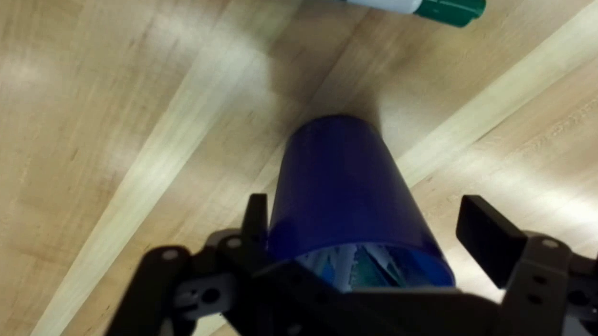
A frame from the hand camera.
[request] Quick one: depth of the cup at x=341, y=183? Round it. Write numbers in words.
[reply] six inches
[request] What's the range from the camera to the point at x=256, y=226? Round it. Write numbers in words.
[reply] five inches
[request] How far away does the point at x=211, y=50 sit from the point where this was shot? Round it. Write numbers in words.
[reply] seven inches
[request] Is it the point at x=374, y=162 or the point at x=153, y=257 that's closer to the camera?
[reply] the point at x=153, y=257
